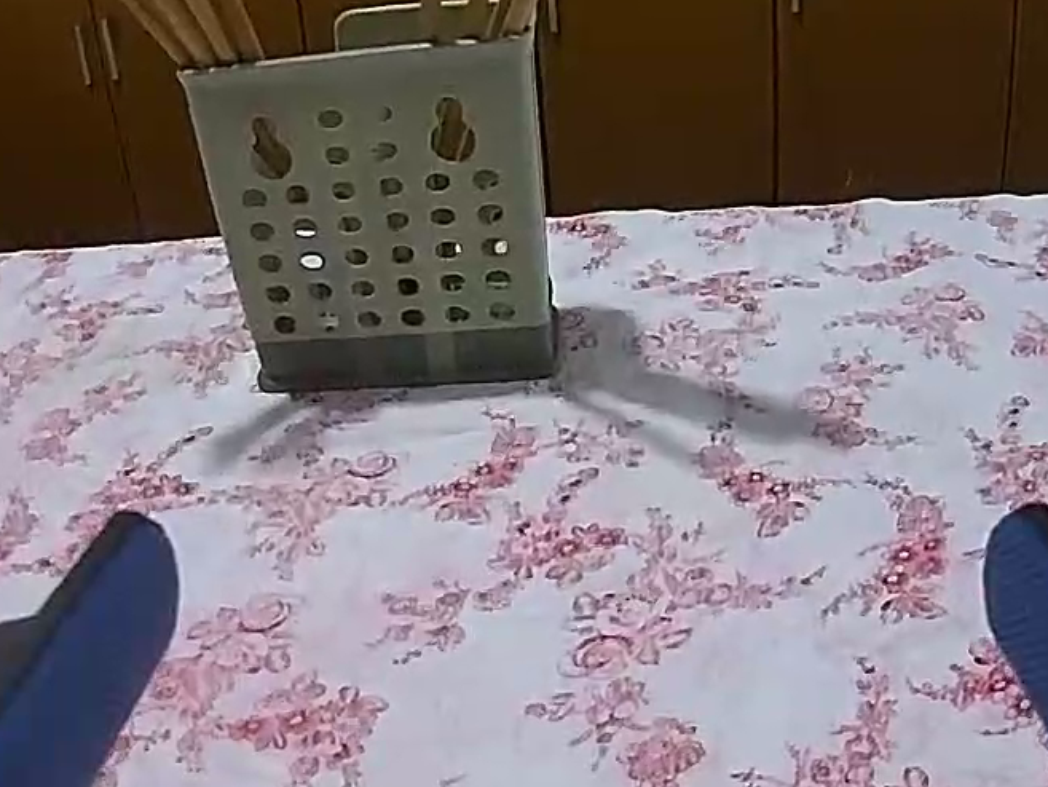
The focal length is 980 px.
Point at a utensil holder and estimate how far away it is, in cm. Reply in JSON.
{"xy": [372, 170], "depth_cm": 36.3}
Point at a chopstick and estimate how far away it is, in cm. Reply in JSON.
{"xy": [204, 11], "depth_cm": 32.9}
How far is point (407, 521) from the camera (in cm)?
32.8
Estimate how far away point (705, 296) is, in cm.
45.7
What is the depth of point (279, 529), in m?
0.325
